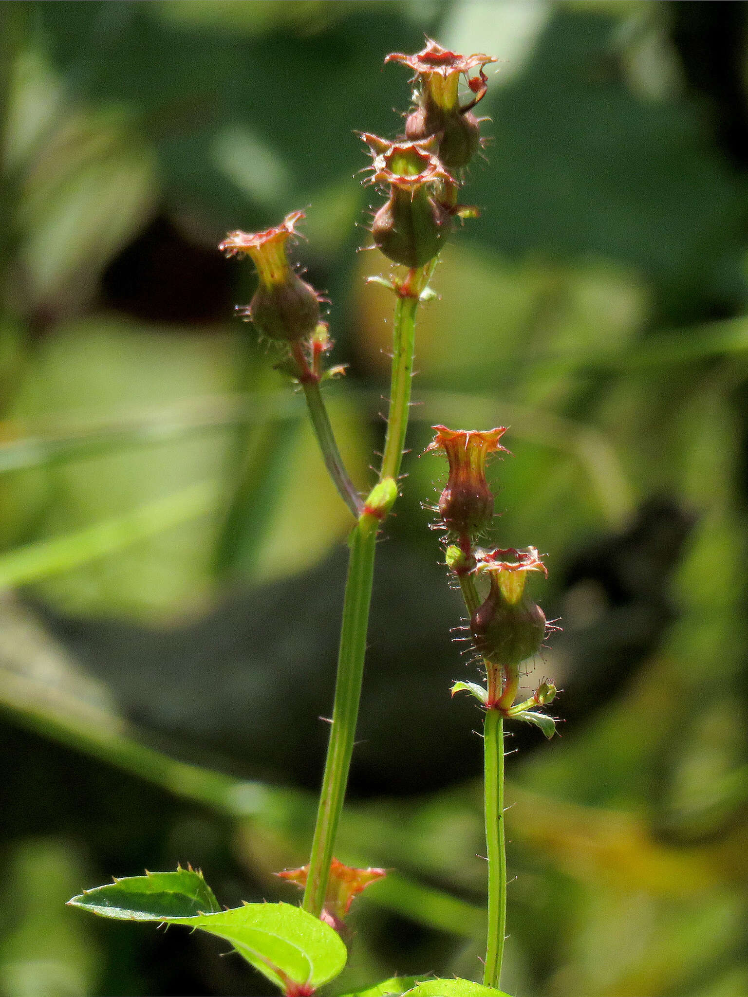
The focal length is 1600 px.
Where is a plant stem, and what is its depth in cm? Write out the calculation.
Position in the image: (358, 590)
Opposite edges: (313, 909), (413, 271)
Span in the image = sqrt((413 - 313)**2 + (909 - 271)**2) = 646 px
Actual span ~ 5.5 cm
Depth = focal length * actual span / span in the image = 1600 * 5.5 / 646 = 13.6 cm
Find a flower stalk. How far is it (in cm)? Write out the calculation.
Position in the image: (310, 341)
Opposite edges: (310, 909), (430, 42)
Span in the image = sqrt((430 - 310)**2 + (909 - 42)**2) = 875 px
Actual span ~ 7.5 cm
Depth = focal length * actual span / span in the image = 1600 * 7.5 / 875 = 13.7 cm
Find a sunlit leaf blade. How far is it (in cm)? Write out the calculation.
Position in the image: (240, 927)
Opposite edges: (73, 897), (344, 961)
Span in the image = sqrt((344 - 73)**2 + (961 - 897)**2) = 278 px
Actual span ~ 2.3 cm
Depth = focal length * actual span / span in the image = 1600 * 2.3 / 278 = 13.2 cm
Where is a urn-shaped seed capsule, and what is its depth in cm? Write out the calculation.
Position in the image: (411, 200)
Opposite edges: (403, 142), (419, 265)
Span in the image = sqrt((419 - 403)**2 + (265 - 142)**2) = 124 px
Actual span ~ 1.0 cm
Depth = focal length * actual span / span in the image = 1600 * 1.0 / 124 = 12.9 cm
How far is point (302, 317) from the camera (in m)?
0.140
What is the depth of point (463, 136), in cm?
13.8
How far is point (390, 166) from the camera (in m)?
0.136
